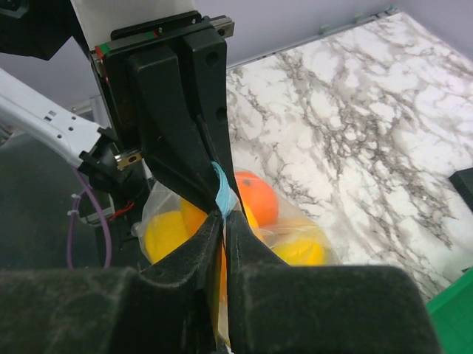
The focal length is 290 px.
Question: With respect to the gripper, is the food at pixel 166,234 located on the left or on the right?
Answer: Left

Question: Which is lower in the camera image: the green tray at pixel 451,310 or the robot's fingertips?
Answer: The green tray at pixel 451,310

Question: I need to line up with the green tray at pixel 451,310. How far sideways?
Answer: Right by 30.8 centimetres

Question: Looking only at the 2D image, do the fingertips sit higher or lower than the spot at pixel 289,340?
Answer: Higher

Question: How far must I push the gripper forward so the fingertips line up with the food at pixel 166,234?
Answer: 4.4 centimetres

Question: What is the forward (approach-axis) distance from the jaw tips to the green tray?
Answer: 3.7 centimetres

